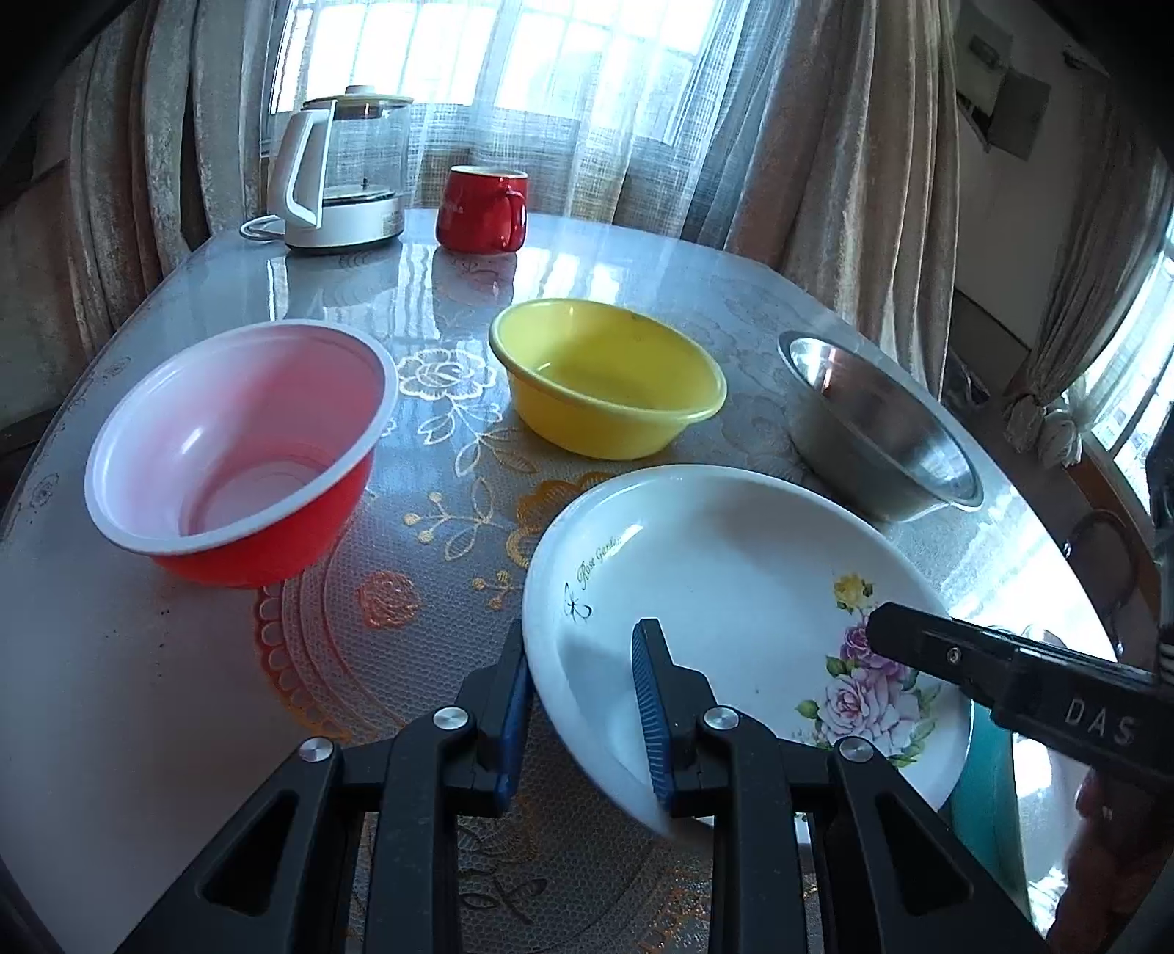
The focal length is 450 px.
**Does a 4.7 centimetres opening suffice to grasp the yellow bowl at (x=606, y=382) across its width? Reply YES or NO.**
NO.

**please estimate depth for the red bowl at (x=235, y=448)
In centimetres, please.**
14.8 centimetres.

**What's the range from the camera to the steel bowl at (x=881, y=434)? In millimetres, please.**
283 millimetres.

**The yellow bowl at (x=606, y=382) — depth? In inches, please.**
9.9 inches.

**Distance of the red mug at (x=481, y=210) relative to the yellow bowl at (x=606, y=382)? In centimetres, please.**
25.0 centimetres.

